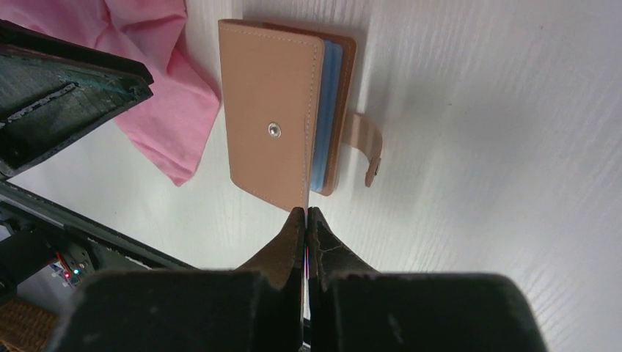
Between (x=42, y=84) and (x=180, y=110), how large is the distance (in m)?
0.090

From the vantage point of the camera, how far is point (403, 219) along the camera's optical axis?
20.9cm

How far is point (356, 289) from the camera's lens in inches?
1.28

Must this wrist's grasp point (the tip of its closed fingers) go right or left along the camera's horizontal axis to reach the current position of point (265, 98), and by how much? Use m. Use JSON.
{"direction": "left", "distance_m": 0.022}

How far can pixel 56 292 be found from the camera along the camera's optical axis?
0.586m

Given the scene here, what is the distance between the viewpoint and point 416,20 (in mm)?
152

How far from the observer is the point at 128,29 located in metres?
0.205

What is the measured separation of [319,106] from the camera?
17.2 centimetres

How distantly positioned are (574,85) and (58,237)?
22.51 inches

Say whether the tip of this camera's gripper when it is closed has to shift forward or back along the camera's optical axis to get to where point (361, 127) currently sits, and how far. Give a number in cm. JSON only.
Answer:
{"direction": "forward", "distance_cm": 3.9}

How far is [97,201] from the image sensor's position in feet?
1.211

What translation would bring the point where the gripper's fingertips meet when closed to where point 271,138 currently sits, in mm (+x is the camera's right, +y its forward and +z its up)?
(-20, 31, 39)

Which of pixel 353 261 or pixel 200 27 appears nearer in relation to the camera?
pixel 353 261

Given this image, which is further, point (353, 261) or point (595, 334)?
point (595, 334)

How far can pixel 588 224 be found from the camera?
0.538 ft

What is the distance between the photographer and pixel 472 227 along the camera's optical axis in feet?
0.628

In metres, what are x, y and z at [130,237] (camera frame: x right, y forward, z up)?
(-0.217, 0.383, -0.074)

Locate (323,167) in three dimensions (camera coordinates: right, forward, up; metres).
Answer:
(0.009, 0.203, 0.006)

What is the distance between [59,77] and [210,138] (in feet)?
0.332

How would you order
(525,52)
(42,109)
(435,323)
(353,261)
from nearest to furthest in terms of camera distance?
1. (435,323)
2. (353,261)
3. (525,52)
4. (42,109)

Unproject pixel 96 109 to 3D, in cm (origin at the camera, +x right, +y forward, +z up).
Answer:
(-11.9, 17.5, 3.8)

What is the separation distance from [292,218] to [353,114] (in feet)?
0.291

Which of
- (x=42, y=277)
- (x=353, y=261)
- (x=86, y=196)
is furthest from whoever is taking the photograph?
(x=42, y=277)

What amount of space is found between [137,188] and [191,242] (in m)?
0.077

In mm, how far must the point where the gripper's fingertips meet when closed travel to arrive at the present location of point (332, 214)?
85

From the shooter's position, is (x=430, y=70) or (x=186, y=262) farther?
(x=186, y=262)

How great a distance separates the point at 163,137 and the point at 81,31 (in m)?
0.094
